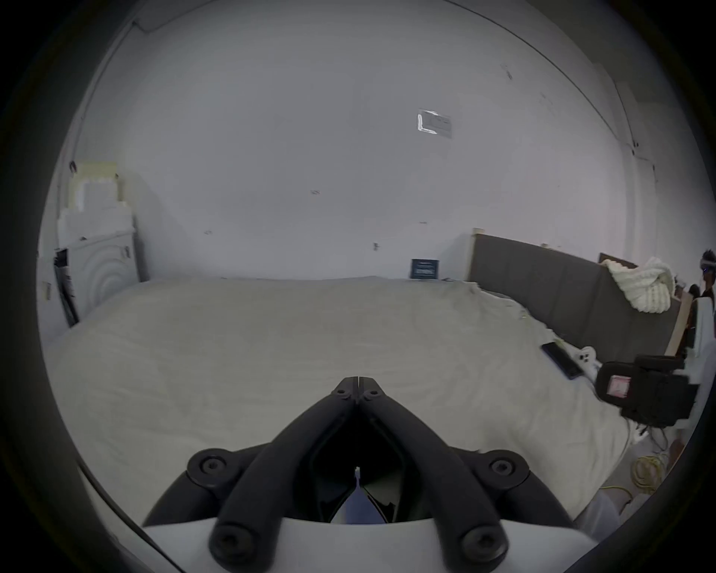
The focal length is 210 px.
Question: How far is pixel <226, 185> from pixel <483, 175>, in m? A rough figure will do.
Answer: 1.54 meters

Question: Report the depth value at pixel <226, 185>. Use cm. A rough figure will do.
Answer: 94 centimeters

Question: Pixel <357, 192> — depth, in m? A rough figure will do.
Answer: 1.04 meters

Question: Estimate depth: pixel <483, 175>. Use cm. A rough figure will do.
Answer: 107 centimeters

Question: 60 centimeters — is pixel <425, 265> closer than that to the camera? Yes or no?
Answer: no

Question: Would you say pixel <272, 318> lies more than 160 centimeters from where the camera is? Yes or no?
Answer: no

